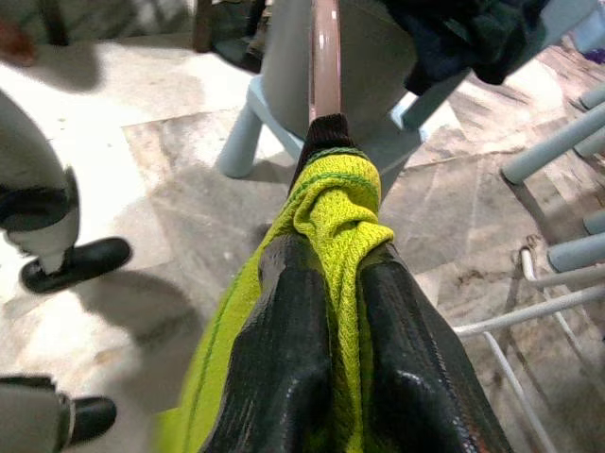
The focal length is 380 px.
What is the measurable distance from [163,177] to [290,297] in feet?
2.949

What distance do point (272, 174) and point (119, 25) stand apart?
596 millimetres

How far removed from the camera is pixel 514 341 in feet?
3.288

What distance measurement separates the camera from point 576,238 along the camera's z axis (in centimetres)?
124.2

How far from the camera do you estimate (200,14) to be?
3.253ft

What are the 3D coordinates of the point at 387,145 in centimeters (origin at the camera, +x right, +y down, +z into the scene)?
(17.4, -15.9, 78.3)

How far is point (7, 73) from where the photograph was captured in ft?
2.911

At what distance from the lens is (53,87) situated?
2.973 ft

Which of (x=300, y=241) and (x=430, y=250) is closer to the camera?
(x=300, y=241)

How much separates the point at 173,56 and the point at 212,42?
0.119 meters

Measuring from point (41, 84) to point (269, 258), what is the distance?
1081 mm

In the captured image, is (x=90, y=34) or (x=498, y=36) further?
(x=90, y=34)

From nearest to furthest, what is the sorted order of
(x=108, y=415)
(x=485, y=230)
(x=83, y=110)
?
(x=108, y=415) → (x=83, y=110) → (x=485, y=230)

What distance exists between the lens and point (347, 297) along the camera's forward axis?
70 millimetres

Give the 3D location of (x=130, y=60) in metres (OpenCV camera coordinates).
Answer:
(-0.455, -0.430, 1.003)

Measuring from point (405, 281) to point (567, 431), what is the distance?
1187mm

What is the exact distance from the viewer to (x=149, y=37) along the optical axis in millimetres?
1053

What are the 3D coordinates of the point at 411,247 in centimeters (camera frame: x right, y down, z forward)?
(29.5, 6.8, 103.0)

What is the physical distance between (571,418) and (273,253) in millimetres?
1213

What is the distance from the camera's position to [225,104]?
1.036 m

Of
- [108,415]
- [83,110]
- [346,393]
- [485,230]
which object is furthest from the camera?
[485,230]

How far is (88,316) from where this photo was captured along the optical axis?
715 millimetres

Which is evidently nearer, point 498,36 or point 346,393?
point 346,393
